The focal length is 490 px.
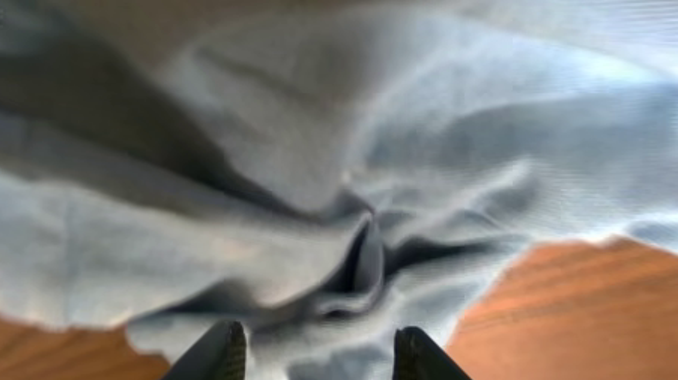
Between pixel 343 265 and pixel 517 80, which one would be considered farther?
pixel 343 265

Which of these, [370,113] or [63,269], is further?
[63,269]

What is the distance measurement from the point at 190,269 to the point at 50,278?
0.128 ft

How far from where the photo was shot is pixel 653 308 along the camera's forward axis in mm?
159

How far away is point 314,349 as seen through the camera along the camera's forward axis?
0.16 m

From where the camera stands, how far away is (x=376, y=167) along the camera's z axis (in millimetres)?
122

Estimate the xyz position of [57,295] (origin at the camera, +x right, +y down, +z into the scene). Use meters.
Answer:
(-0.080, 0.030, 0.136)

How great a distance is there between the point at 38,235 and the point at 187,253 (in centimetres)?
4.0

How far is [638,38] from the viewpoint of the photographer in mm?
101

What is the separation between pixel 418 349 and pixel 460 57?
0.06 m

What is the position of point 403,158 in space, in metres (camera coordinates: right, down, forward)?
(0.016, -0.008, 0.121)

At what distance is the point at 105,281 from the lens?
0.450 feet

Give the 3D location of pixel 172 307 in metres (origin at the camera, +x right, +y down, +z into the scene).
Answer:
(-0.050, 0.035, 0.147)

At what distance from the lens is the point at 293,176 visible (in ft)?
0.40

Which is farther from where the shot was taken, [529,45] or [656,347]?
[656,347]

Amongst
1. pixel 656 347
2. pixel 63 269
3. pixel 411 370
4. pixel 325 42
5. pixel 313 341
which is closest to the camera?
pixel 411 370

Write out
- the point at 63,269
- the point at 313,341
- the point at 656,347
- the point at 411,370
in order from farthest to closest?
the point at 656,347 → the point at 313,341 → the point at 63,269 → the point at 411,370

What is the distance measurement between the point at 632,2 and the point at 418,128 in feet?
0.16

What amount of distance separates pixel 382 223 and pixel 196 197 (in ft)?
0.16

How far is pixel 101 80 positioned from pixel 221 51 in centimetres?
3.0

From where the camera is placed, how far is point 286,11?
9.8 centimetres

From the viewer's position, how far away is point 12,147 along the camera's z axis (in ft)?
0.37

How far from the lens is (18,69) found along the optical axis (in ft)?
0.35
